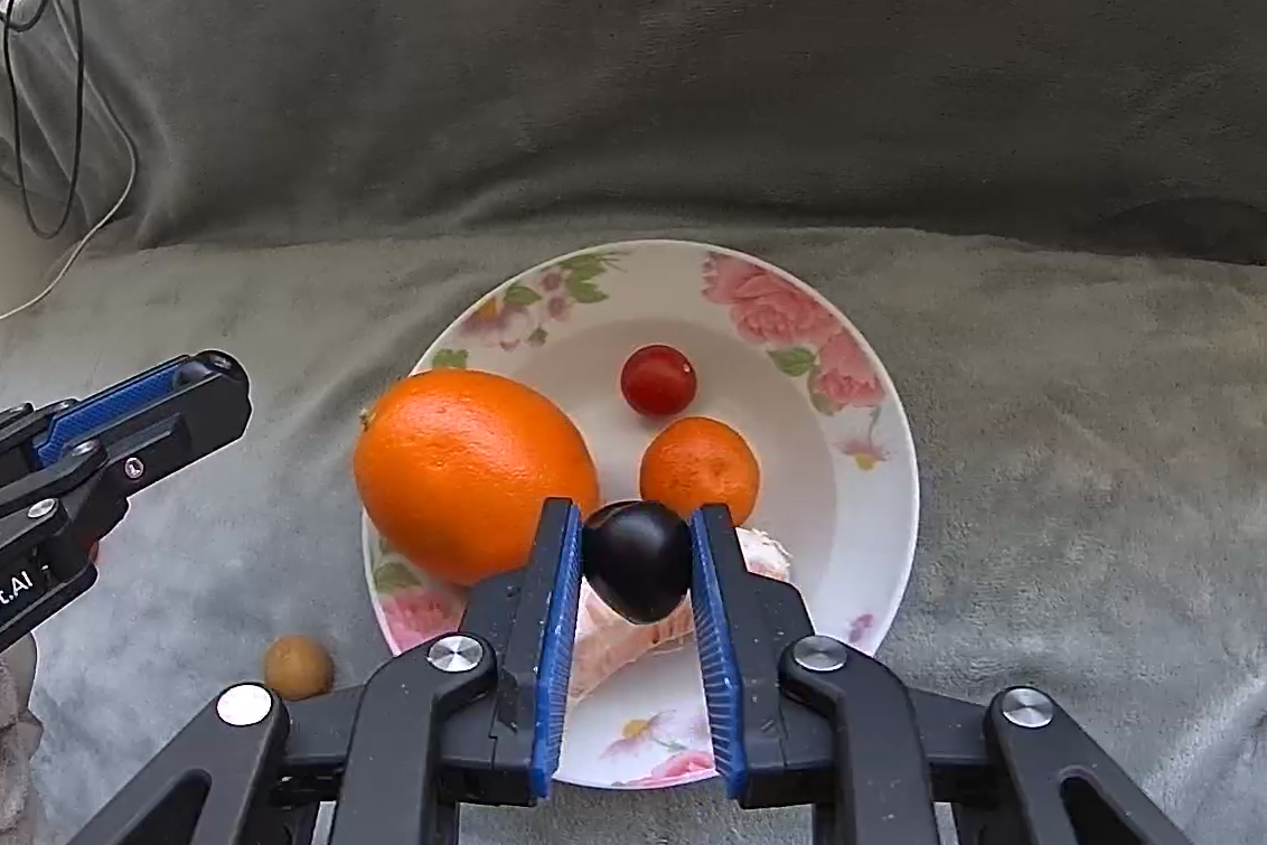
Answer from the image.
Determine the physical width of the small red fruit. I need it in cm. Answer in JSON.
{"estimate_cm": 2.5}
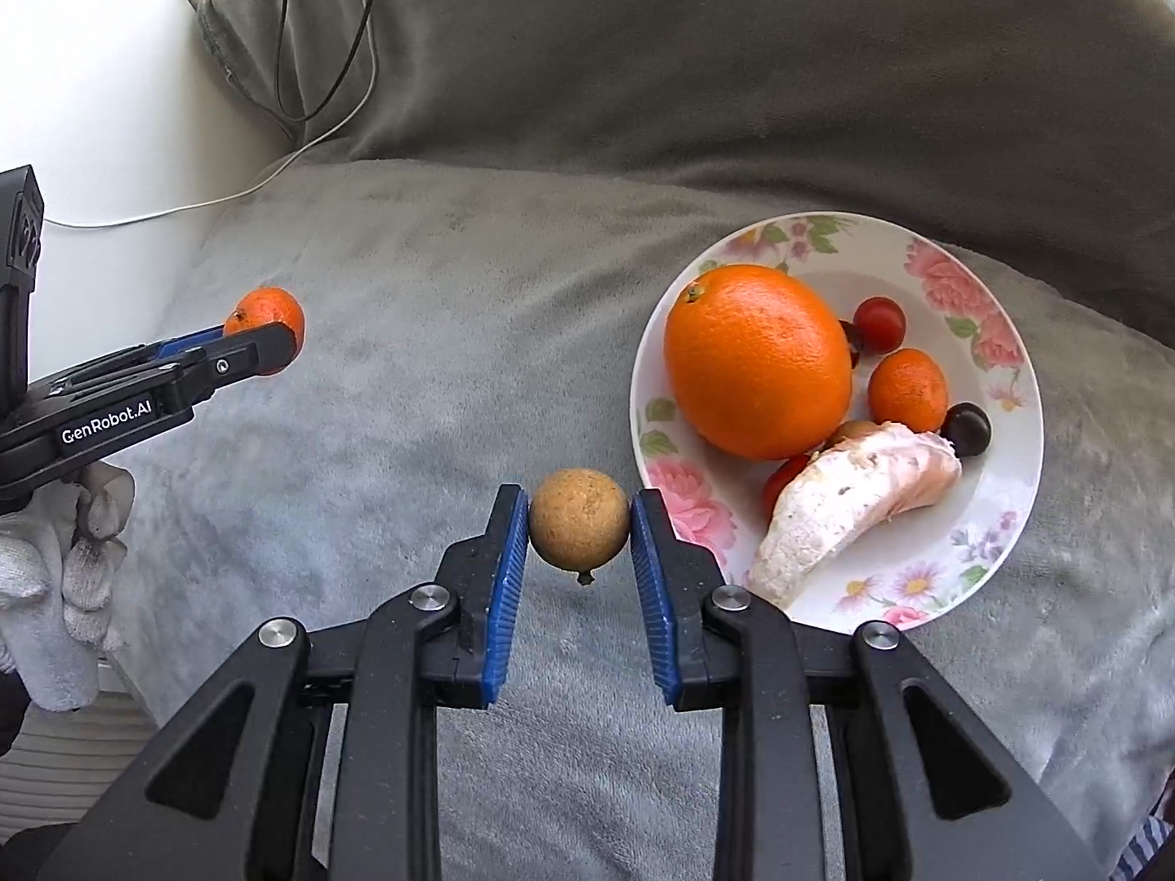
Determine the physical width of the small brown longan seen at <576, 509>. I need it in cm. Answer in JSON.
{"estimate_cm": 2.5}
